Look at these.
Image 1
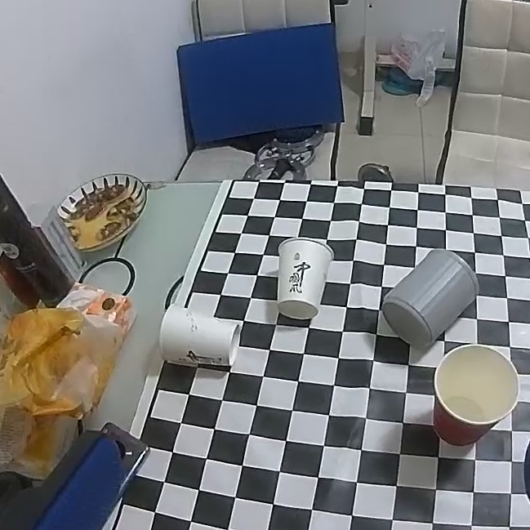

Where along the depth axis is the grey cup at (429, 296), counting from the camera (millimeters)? 575 millimetres
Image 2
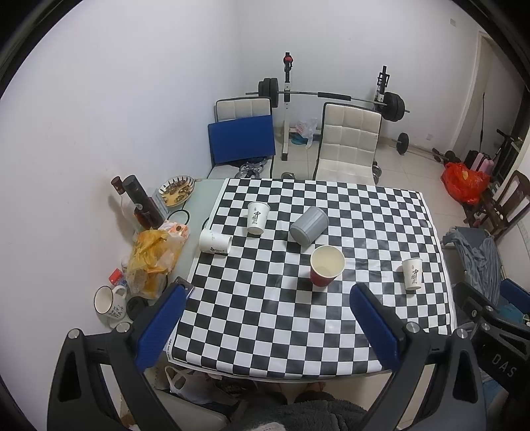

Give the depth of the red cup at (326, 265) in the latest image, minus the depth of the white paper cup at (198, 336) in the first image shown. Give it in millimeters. -104 millimetres
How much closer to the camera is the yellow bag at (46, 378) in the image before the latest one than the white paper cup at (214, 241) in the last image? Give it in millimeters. 154 millimetres
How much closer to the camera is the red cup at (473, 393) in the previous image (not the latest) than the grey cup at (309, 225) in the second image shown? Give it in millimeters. 92 millimetres
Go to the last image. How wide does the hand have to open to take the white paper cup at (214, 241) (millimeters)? 66 millimetres
